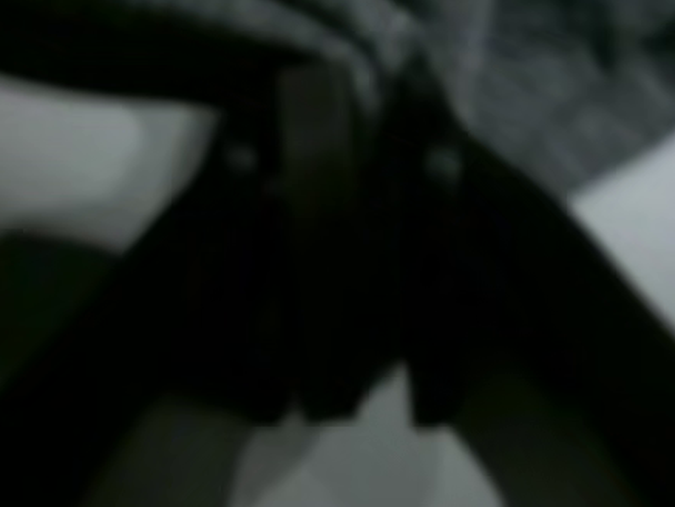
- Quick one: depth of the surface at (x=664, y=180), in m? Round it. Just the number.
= 0.18
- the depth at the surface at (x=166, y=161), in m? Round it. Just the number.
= 0.16
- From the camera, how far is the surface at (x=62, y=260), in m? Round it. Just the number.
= 0.15
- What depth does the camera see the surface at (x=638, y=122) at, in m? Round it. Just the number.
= 0.17
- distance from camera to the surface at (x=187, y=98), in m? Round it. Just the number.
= 0.15
